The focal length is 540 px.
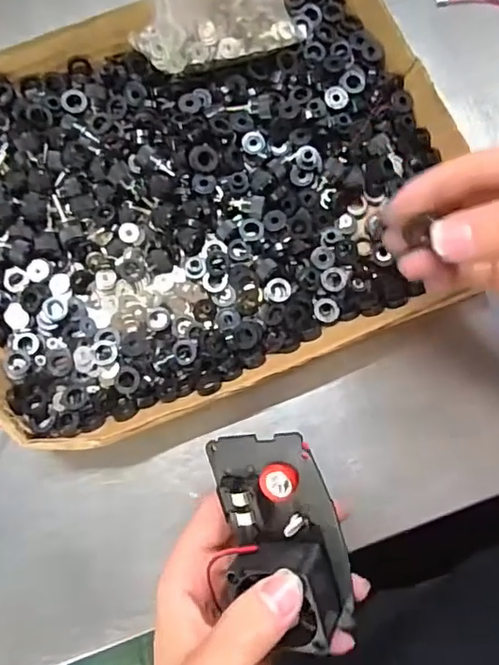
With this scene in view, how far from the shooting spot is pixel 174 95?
13.82 inches

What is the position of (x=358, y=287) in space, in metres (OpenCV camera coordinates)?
(0.071, -0.030, 0.342)

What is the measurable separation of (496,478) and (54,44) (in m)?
0.41

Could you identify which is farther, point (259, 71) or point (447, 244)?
point (259, 71)

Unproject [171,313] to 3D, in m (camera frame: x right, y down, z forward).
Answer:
(-0.048, -0.012, 0.339)

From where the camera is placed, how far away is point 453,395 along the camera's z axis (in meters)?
0.37

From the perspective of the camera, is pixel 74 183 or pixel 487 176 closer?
pixel 487 176

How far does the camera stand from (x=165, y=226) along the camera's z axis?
33.7 cm

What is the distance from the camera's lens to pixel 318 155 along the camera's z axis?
34.1 cm

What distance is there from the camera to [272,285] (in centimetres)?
33.7

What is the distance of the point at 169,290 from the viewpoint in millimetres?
339

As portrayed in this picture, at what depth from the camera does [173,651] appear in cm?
24.4

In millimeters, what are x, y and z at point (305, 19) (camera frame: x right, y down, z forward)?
(39, -216, 365)

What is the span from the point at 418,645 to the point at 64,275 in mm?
370

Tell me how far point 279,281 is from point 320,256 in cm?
3.1

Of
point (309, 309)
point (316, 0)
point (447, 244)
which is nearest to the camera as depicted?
point (447, 244)

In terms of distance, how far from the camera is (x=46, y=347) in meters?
0.34

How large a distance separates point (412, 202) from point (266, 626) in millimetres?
183

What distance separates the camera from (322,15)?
14.58 inches

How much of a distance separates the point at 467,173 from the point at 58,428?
25.7 centimetres

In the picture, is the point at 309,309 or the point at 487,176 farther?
the point at 309,309

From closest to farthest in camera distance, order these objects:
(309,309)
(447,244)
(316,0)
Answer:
(447,244), (309,309), (316,0)

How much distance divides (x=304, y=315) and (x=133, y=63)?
7.82 inches
